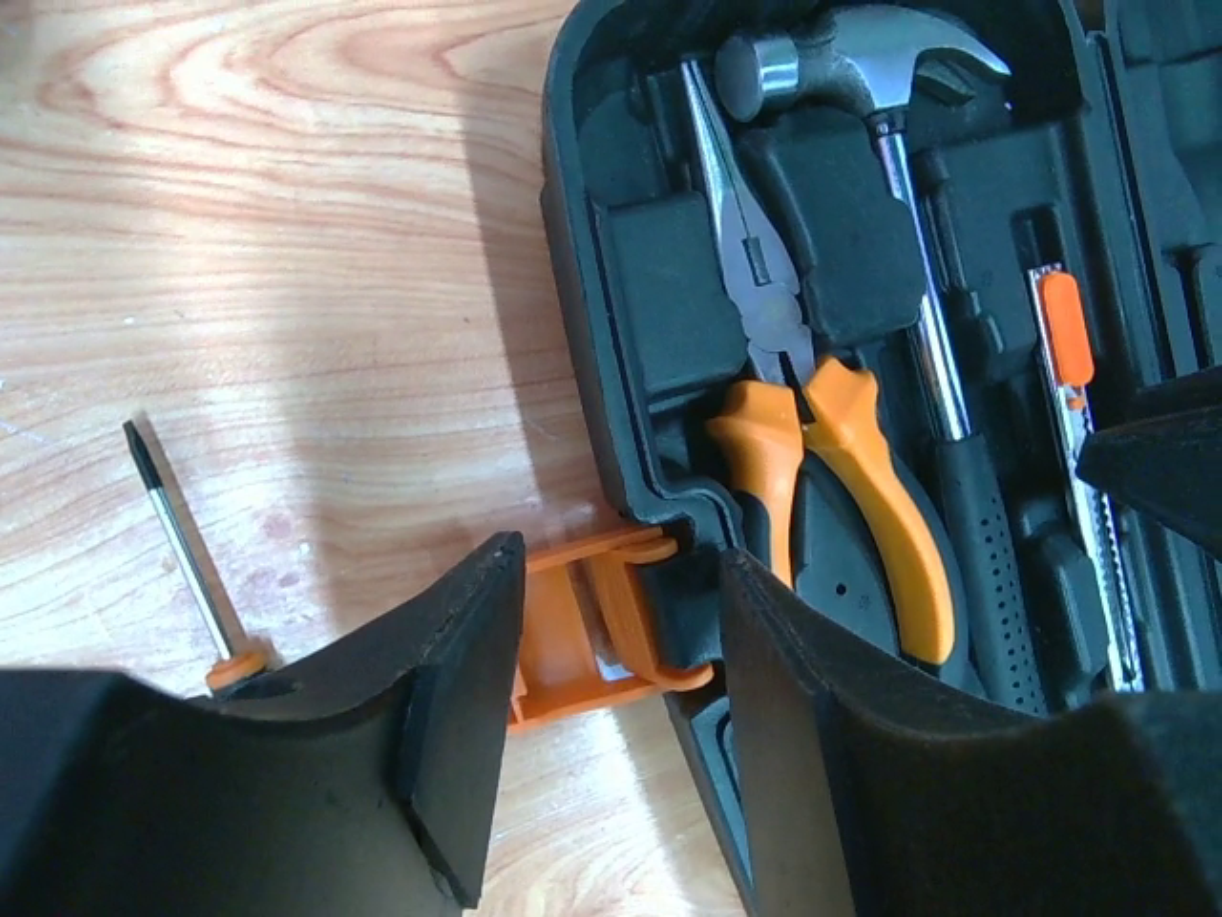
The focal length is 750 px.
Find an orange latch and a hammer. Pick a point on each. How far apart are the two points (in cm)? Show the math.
Orange latch: pixel (587, 658), depth: about 17.0 cm
Hammer: pixel (863, 52), depth: about 16.7 cm
Difference across the image: about 15.1 cm
Depth difference = 17.0 - 16.7 = 0.3 cm
Distance = sqrt(difference across the image^2 + depth difference^2) = sqrt(15.1^2 + 0.3^2) = 15.1 cm
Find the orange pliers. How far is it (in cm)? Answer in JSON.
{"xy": [760, 434], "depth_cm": 16.0}
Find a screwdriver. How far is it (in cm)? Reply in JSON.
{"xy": [235, 667], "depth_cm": 14.4}
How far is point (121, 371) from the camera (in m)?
0.146
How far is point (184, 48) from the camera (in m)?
0.148
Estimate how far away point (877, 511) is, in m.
0.172
